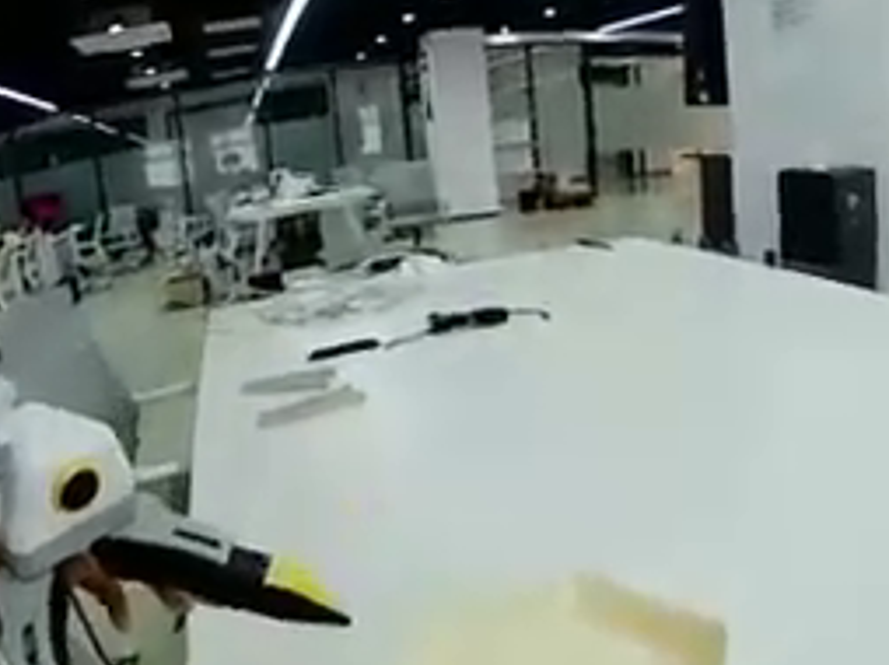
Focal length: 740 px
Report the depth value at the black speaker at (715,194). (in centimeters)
373.2 cm
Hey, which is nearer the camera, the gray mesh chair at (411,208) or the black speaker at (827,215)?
The black speaker
